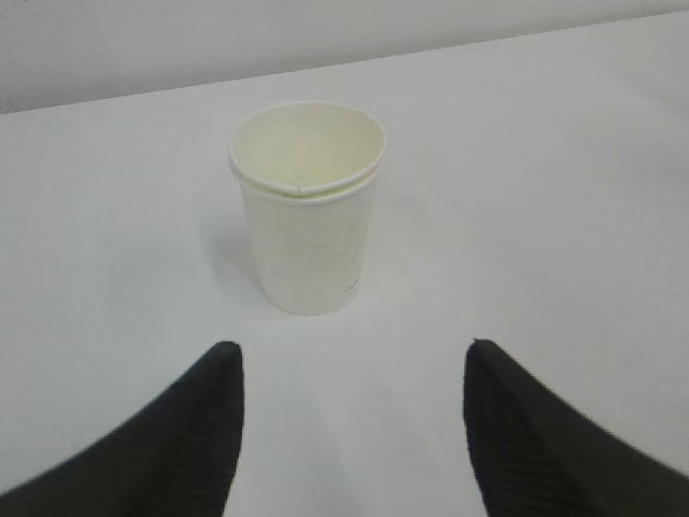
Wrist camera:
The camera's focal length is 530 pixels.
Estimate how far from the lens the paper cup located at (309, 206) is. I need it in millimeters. 213 mm
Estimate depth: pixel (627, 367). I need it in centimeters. 24.4 cm
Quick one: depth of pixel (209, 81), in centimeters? 48.4 cm
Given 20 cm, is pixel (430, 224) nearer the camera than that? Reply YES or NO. NO
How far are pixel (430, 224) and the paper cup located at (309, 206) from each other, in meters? 0.126 m
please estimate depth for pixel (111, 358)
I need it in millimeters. 242 mm
